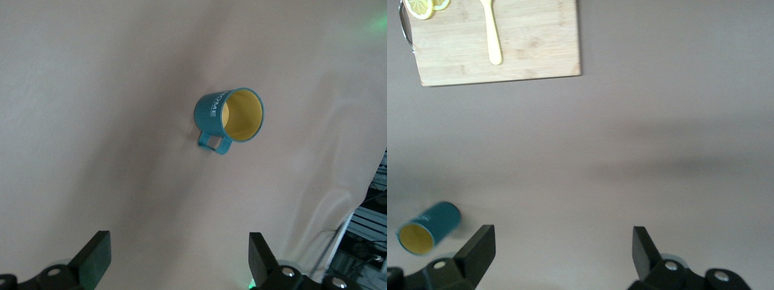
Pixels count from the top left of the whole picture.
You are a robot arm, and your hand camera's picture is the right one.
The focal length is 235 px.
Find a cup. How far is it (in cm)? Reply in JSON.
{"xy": [427, 227], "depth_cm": 47.5}
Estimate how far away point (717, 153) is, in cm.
46.4
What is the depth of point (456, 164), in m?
0.54
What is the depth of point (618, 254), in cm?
55.0
